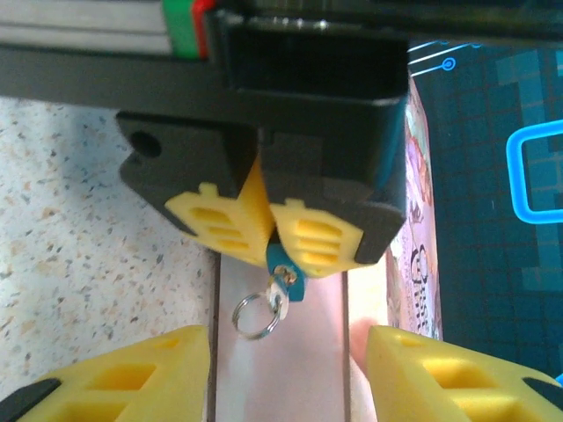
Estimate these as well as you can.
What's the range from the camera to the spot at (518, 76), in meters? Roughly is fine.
I'd estimate 0.46 m.
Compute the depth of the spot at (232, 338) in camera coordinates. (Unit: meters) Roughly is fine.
Roughly 0.17 m.
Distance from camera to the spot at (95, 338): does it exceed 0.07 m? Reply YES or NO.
YES
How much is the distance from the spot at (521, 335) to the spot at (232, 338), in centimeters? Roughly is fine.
Roughly 51 cm.
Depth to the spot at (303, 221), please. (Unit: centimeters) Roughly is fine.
It's roughly 7 cm from the lens.
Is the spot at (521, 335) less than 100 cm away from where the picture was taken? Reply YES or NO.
YES
